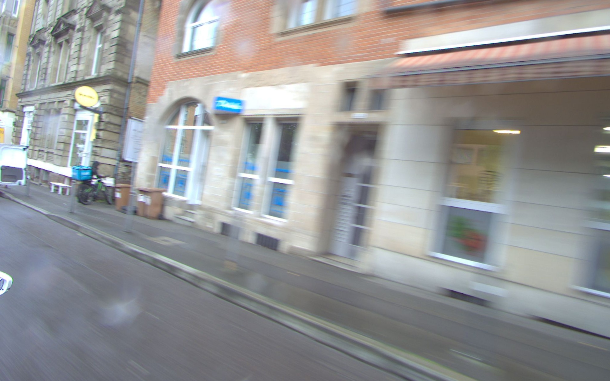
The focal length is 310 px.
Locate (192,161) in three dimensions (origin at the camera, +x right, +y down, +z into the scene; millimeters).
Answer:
(-3499, -1120, 9587)

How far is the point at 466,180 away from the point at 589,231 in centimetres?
427

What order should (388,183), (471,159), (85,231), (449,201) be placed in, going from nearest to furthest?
(449,201)
(388,183)
(85,231)
(471,159)

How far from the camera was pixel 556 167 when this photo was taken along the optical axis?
4304 mm

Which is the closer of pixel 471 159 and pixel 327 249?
pixel 327 249

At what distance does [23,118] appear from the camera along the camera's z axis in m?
21.3

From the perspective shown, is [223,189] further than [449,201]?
Yes

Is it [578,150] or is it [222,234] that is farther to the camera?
[222,234]

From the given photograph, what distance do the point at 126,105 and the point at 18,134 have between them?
1411 centimetres

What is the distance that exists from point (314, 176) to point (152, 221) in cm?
543

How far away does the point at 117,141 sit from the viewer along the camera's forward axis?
13326mm

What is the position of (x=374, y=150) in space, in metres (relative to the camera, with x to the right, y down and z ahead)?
(1.85, -1.26, 8.46)

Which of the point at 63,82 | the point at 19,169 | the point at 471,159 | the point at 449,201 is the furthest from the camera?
the point at 63,82

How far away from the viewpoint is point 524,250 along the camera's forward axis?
4.45 m

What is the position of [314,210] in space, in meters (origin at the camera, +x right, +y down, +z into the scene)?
(0.16, 0.25, 6.62)

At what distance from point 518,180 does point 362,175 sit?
3165 millimetres

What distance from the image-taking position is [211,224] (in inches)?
333

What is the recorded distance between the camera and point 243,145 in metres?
8.38

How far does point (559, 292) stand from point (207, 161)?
29.8ft

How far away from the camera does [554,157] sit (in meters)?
4.32

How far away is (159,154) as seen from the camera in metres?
10.9

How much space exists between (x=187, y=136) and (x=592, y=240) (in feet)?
39.0

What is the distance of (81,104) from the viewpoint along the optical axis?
12489 millimetres
